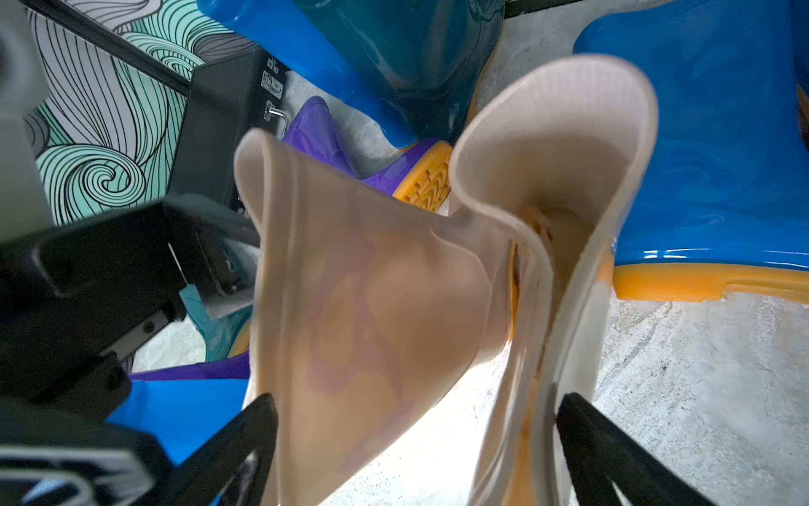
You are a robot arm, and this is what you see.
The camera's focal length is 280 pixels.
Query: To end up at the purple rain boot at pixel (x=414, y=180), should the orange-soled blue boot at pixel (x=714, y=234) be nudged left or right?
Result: Left
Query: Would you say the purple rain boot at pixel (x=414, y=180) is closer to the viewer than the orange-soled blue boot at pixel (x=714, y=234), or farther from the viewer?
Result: Farther
